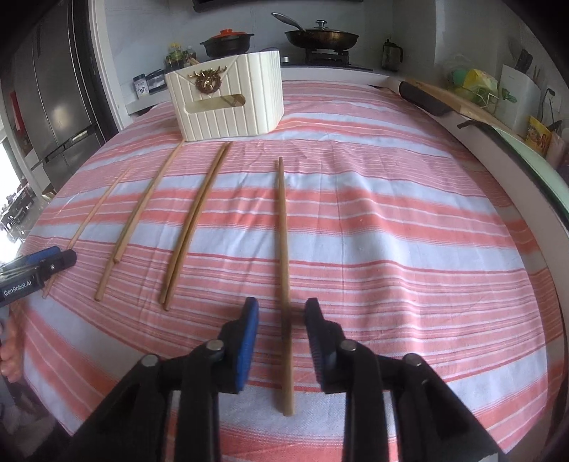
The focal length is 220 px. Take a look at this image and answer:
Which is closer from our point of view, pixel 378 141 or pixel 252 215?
pixel 252 215

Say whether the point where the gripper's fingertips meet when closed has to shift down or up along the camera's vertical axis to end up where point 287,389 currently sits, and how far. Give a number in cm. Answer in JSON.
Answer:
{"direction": "down", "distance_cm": 3.7}

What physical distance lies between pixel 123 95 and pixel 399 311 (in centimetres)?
108.5

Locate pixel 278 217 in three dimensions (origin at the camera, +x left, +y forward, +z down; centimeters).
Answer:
(0.1, 17.4, -2.2)

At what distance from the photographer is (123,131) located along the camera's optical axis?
45.5 cm

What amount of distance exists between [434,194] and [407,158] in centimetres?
7.2

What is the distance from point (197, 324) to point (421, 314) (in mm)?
141

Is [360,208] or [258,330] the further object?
[360,208]

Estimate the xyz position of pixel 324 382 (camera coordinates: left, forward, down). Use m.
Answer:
(-0.015, 0.063, 0.047)

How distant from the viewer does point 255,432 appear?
7.9cm

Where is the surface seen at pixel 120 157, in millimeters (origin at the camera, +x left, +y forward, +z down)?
(312, 315, -172)

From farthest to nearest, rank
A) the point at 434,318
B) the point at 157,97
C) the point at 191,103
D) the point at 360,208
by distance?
the point at 157,97 → the point at 191,103 → the point at 360,208 → the point at 434,318

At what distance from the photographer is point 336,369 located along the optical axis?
0.066 m

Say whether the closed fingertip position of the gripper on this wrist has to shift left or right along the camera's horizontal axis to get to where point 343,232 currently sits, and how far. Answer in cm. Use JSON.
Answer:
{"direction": "right", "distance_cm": 4.6}

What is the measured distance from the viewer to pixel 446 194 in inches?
7.21

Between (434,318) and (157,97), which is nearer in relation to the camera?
(434,318)

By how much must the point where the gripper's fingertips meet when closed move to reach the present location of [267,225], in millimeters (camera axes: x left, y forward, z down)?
(11, 41, -52)

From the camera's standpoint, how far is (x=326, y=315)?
0.121 meters

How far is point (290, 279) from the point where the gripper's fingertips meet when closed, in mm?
19

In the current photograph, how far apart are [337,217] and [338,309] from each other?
7.8cm

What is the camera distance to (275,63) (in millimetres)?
234

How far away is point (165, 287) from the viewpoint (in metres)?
0.138

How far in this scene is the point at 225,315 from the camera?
125 mm

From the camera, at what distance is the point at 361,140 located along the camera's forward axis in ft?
0.844

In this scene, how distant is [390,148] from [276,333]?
0.265 m

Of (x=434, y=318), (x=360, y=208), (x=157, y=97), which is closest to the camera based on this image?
(x=434, y=318)

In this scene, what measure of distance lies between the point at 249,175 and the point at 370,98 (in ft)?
1.437
